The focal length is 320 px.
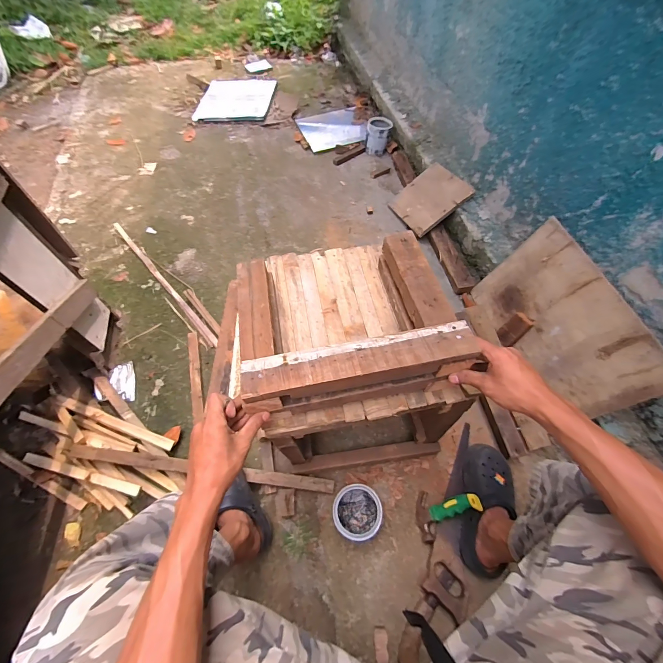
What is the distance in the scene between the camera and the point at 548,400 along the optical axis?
1.315 feet

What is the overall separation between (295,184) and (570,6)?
1045mm

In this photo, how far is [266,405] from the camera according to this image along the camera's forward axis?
463 millimetres

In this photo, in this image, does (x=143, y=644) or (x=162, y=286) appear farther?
(x=162, y=286)

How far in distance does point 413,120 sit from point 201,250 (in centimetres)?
112.3

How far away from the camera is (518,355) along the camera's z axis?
0.43 m

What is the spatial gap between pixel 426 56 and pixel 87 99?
207.0 centimetres

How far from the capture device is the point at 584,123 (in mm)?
753

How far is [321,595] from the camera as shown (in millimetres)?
743

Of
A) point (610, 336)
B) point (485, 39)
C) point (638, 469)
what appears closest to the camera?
point (638, 469)

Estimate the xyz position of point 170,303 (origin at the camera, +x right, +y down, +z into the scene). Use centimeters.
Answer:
(-56.7, -9.8, 113.5)

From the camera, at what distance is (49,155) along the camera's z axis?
179.1cm

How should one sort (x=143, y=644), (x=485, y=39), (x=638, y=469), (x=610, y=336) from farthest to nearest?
(x=485, y=39)
(x=610, y=336)
(x=638, y=469)
(x=143, y=644)

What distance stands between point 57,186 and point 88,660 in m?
1.94

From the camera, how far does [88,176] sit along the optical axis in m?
1.58

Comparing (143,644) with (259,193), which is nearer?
(143,644)

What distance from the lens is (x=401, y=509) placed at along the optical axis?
32.15 inches

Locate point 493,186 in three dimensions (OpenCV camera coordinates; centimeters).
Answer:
(56.0, -50.0, 111.5)

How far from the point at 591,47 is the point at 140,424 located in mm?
1431

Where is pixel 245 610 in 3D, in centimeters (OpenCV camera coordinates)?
(-10.9, 35.6, 41.2)

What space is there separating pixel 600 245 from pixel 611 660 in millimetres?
811

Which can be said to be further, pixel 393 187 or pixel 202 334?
pixel 393 187

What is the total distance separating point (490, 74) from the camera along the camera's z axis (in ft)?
3.30
